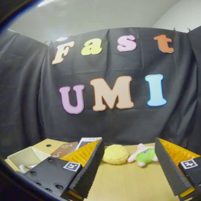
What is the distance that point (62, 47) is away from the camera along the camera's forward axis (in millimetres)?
1071

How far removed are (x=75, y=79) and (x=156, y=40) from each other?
3.109 feet

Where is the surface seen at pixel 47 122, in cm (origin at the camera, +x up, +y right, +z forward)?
(-29.8, -67.2, 110.4)

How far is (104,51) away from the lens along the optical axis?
901 mm

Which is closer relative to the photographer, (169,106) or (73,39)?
(169,106)

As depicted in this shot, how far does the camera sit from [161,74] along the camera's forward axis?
2.476ft

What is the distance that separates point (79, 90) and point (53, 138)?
29.20 inches

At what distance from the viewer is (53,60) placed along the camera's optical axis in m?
1.102

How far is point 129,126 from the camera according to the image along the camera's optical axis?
853mm

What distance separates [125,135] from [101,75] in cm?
67.2

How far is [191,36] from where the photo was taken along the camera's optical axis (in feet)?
1.825

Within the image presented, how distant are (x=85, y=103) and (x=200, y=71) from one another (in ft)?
3.907

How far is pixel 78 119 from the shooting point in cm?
103.7

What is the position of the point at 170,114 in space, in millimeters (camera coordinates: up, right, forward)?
(-141, 581, 700)

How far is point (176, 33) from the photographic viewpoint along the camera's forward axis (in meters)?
0.644

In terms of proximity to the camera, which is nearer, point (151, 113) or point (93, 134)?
point (151, 113)

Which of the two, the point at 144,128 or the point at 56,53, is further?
the point at 56,53
